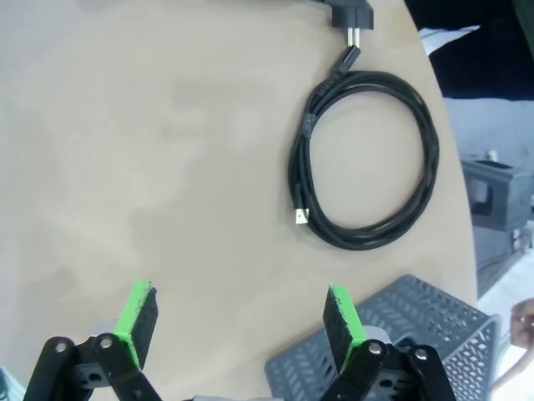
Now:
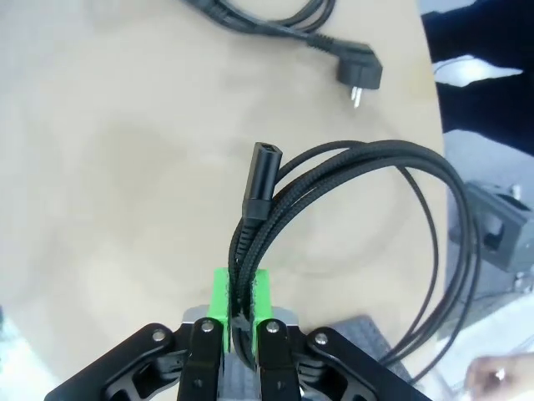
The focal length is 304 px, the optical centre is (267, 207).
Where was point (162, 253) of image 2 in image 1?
[181, 246]
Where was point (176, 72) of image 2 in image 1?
[173, 40]
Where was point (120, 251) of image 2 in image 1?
[131, 254]
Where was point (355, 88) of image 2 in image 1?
[351, 33]
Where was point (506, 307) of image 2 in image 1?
[510, 269]
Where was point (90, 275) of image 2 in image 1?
[99, 294]
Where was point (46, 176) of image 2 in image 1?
[34, 182]
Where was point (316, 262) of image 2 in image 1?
[350, 222]
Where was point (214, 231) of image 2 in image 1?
[237, 207]
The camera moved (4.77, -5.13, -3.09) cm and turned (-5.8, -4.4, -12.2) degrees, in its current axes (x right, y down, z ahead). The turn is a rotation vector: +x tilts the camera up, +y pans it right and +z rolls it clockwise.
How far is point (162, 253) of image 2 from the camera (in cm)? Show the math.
Same point in image 1: (181, 246)
Lens distortion: small
Corrected for the turn = (181, 246) rotated by (5.8, 4.4, 12.2) degrees = (203, 199)
Shift in y = 199 - 253 = -54 px
Pixels from centre = 199 - 207 = -8 px
Depth = (focal length * move down - pixels from centre * move ahead) / shift = (304 * (-5.13) - (-8) * (-3.09)) / (-54) = (-1559.52 - 24.72) / (-54) = -1584.24 / (-54) = 29.3 cm
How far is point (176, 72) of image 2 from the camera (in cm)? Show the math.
Same point in image 1: (173, 40)
Lens distortion: too large to triangulate
Estimated depth: about 22.7 cm
